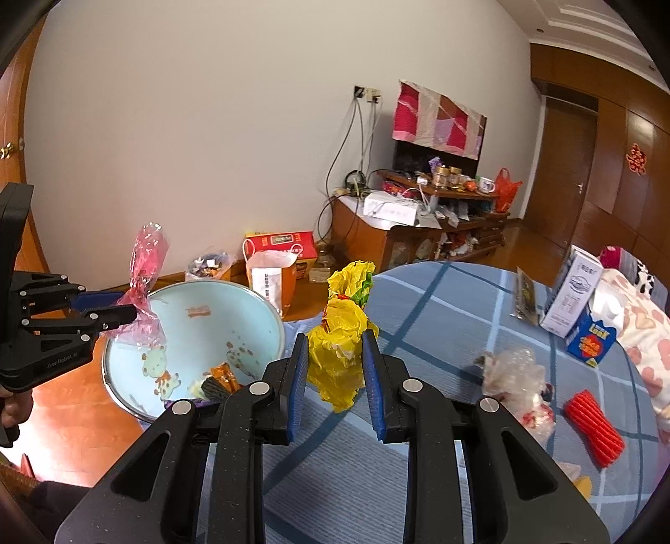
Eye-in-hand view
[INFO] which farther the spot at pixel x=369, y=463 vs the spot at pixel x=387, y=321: the spot at pixel x=387, y=321
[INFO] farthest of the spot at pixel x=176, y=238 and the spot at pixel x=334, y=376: the spot at pixel x=176, y=238
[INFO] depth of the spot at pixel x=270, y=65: 929 mm
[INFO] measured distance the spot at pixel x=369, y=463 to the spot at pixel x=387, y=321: 164 mm
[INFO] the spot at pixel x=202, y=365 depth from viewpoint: 387 mm
